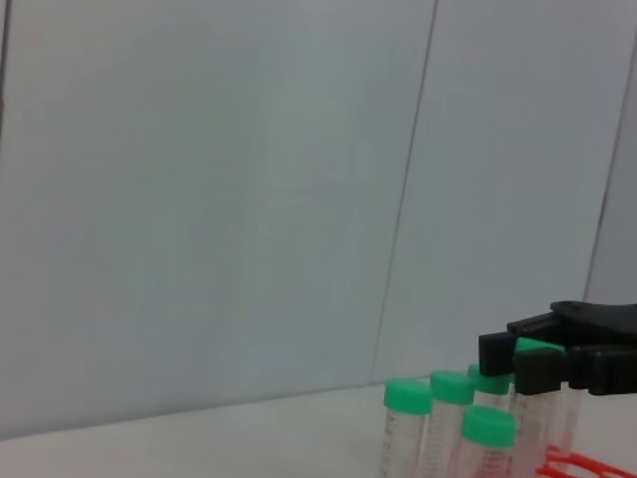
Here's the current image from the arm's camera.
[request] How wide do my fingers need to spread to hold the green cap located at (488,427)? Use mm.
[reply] In reality, the green cap located at (488,427) is 20 mm wide.
